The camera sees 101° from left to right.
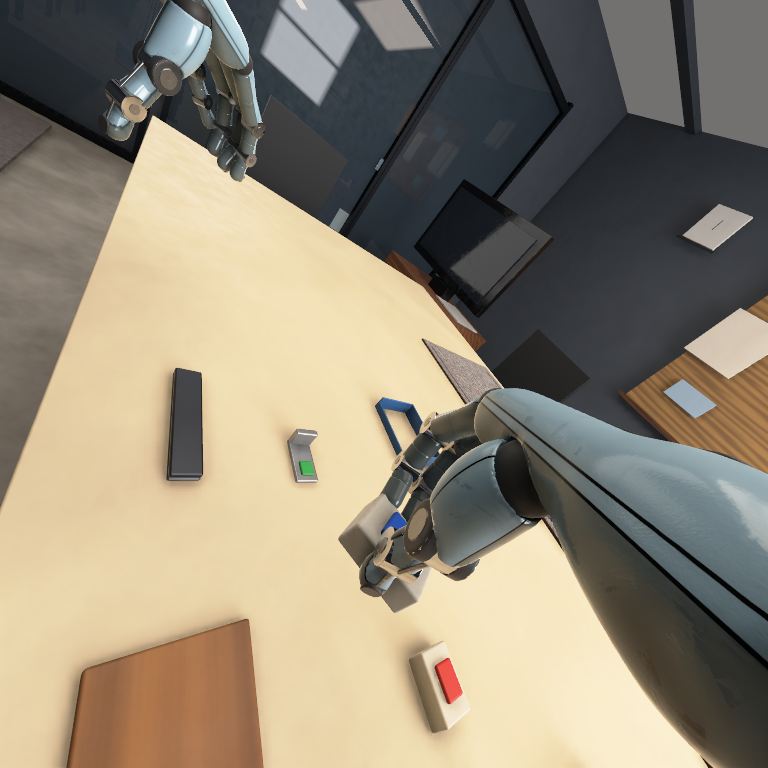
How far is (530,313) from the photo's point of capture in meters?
3.692

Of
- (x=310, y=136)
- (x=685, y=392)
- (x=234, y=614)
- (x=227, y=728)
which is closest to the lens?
(x=227, y=728)

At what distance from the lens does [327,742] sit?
0.216 meters

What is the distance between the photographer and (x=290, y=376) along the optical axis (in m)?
0.466

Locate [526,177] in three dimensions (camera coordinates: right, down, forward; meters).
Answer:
(1.569, -2.274, 3.483)

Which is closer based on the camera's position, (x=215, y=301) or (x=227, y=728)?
(x=227, y=728)

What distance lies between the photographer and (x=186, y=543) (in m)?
0.245

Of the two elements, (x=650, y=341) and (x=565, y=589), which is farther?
(x=650, y=341)

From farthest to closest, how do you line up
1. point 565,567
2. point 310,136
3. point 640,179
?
1. point 640,179
2. point 310,136
3. point 565,567

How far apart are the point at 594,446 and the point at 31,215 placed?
214.9cm

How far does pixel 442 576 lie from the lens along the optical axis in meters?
0.382

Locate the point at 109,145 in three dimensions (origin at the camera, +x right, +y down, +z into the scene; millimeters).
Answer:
(-1858, -1614, 2141)

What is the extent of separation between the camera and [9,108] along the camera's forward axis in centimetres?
174.1

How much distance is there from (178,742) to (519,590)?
0.427 m

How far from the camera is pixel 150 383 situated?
319mm

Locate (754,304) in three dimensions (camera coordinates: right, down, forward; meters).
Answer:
(2.772, -0.595, 2.367)

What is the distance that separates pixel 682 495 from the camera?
0.173ft

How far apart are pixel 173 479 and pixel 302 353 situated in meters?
0.294

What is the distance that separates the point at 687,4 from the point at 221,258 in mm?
3606

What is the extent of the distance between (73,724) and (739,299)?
12.606 ft

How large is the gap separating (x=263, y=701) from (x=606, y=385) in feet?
11.676

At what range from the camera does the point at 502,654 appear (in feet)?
1.172

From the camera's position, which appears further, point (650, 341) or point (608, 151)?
point (608, 151)
